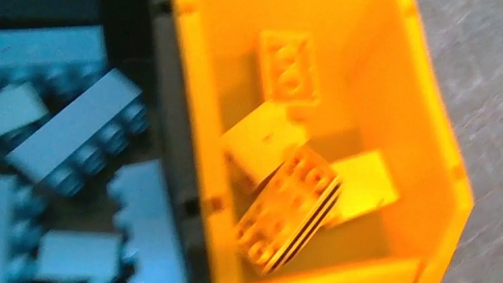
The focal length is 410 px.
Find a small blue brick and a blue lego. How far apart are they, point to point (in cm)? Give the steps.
Small blue brick: at (63, 60), depth ≈ 20.3 cm
Blue lego: at (63, 152), depth ≈ 19.2 cm
Gap in the image plane ≈ 4.8 cm
Depth gap = 20.3 − 19.2 = 1.1 cm
Distance = √(gap in the image plane² + depth gap²) = √(4.8² + 1.1²) = 4.9 cm
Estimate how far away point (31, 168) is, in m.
0.186
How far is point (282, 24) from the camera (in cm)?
23.9
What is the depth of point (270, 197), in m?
0.214
